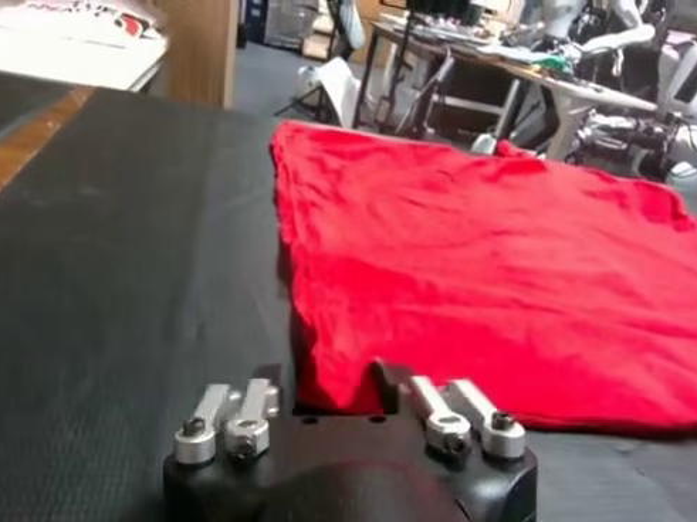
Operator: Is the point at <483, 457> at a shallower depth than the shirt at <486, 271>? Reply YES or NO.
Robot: YES
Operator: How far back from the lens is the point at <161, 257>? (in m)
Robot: 0.282 metres
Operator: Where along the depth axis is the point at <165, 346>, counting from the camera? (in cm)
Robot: 22.0 centimetres
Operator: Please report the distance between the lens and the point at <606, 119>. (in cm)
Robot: 205.4 centimetres
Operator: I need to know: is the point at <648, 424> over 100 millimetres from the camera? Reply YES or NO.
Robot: YES
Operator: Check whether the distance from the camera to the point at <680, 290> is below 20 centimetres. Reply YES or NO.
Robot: NO
